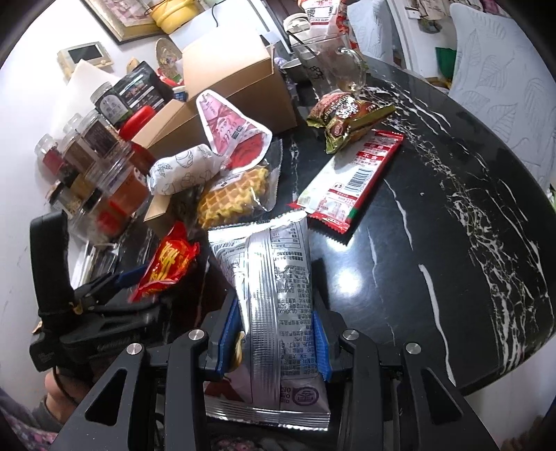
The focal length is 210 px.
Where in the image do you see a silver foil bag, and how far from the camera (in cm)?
(278, 295), 9.5 cm

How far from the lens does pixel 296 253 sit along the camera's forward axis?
4.46 inches

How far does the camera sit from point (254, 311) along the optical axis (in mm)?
90

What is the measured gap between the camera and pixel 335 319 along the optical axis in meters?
0.09

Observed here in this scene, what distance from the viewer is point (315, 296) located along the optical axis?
10.7 centimetres

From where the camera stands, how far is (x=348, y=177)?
171mm

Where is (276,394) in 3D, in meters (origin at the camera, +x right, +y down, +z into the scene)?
(0.001, 0.070, 0.076)

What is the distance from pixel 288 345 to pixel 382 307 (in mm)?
69

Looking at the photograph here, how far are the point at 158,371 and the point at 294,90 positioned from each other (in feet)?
1.66

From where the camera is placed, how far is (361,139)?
0.629 ft

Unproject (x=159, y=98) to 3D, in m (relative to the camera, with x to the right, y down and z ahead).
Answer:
(-0.298, -0.361, 0.411)

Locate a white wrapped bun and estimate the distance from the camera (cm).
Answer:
(181, 170), 19.3 cm

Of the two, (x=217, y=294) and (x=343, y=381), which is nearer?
(x=343, y=381)

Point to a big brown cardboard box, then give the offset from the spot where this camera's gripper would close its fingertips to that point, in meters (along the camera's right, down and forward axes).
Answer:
(240, 80), offset (-0.079, -0.398, 0.263)

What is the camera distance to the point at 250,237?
12.0 cm

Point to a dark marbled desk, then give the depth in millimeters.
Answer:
(434,215), 128 millimeters

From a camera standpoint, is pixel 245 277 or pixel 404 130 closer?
pixel 245 277

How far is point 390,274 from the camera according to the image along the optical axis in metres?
0.12

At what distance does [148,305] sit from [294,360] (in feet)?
0.35

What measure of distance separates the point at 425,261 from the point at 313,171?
0.14 metres

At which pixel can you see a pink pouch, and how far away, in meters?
[233, 128], 0.216 meters

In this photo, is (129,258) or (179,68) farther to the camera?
(179,68)
